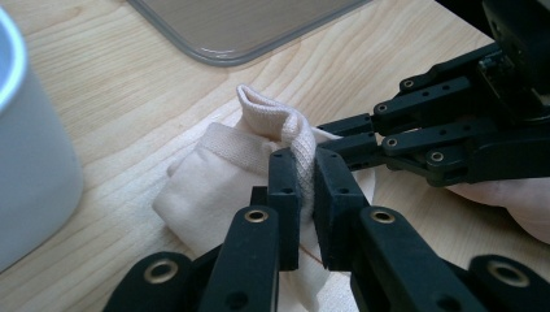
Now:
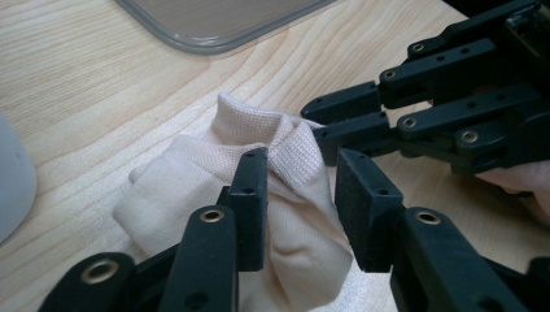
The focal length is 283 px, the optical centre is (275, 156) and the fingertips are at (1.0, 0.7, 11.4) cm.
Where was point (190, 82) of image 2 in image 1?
[210, 92]
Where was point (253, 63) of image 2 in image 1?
[268, 74]
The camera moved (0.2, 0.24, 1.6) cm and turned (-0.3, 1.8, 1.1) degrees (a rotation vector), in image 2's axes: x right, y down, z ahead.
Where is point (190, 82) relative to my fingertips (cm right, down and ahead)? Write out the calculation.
Same point in image 1: (210, 92)
Lens distortion: small
Without the rotation = (210, 92) rotated by (0.3, -1.8, -1.1) degrees = (199, 91)
Shift in x = 199 - 190 = 9 px, too small to triangulate
Depth by eye ≈ 17.2 cm
Right of the camera = (x - centre x) * depth / focal length = (190 - 275) * 17.2 / 283 = -5.2 cm
Down from the camera = (y - centre y) * depth / focal length = (82 - 156) * 17.2 / 283 = -4.5 cm
From the fingertips = (right, down, depth) - fingertips = (-5.2, -4.5, 17.2) - (1.0, 0.7, 11.4) = (-6.2, -5.2, 5.8) cm
Would closing now pinch that exact spot? no
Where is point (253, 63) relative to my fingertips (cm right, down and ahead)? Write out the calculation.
Same point in image 1: (268, 74)
Lens distortion: small
Without the rotation = (268, 74) rotated by (0.3, -1.8, -1.1) degrees = (257, 73)
Shift in y = 73 - 63 = 10 px
Pixels from centre = 73 - 156 = -83 px
Depth = (focal length * move down - pixels from centre * move ahead) / shift = (283 * 0.24 - (-83) * 1.6) / 10 = (67.92 - (-132.8)) / 10 = 200.72 / 10 = 20.1 cm
Right of the camera = (x - centre x) * depth / focal length = (253 - 275) * 20.1 / 283 = -1.6 cm
Down from the camera = (y - centre y) * depth / focal length = (63 - 156) * 20.1 / 283 = -6.6 cm
From the fingertips = (right, down, depth) - fingertips = (-1.6, -6.6, 20.1) - (1.0, 0.7, 11.4) = (-2.6, -7.3, 8.7) cm
Would closing now pinch that exact spot? no
